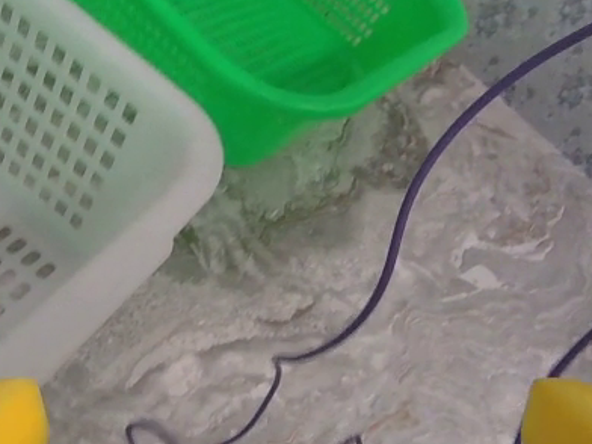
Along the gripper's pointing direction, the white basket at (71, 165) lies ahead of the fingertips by 18.6 centimeters.
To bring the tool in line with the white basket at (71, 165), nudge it left.
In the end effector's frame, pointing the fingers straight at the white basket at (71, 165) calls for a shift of 9.9 centimeters left and 3.8 centimeters down.
